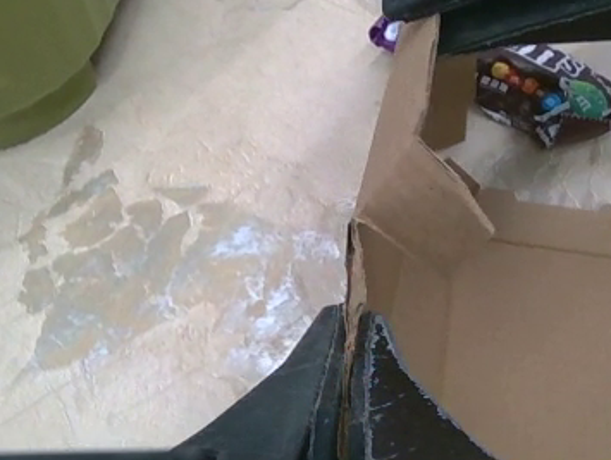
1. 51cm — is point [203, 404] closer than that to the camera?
yes
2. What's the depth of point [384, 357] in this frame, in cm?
about 11.2cm
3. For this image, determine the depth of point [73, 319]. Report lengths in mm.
about 281mm
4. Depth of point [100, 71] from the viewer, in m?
about 0.344m
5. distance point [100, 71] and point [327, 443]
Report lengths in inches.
about 11.8in
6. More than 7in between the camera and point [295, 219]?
yes
